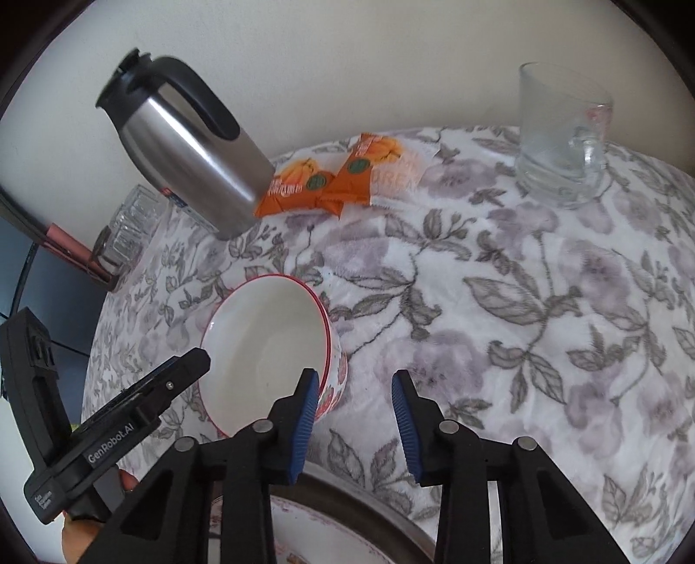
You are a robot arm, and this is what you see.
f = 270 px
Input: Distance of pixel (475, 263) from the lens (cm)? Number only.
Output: 18.5
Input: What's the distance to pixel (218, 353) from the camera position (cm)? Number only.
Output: 19.1
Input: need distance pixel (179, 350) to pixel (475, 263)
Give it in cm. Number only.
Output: 33.4
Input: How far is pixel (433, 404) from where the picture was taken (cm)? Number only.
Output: 9.0
